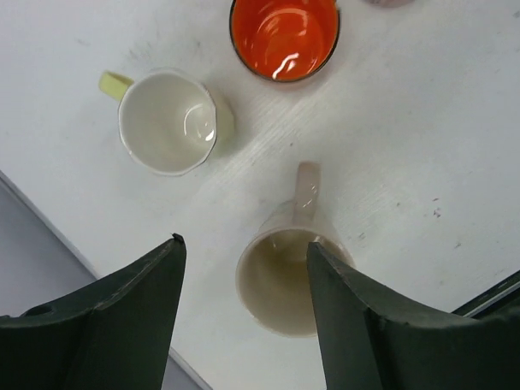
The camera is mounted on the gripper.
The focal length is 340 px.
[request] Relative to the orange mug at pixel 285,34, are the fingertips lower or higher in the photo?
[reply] lower
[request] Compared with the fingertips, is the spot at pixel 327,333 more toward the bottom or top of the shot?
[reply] bottom
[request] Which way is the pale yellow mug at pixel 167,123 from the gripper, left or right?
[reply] left
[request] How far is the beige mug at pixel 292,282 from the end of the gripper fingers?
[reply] 0.199 meters
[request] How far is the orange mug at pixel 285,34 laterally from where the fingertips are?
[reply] right by 0.031 meters
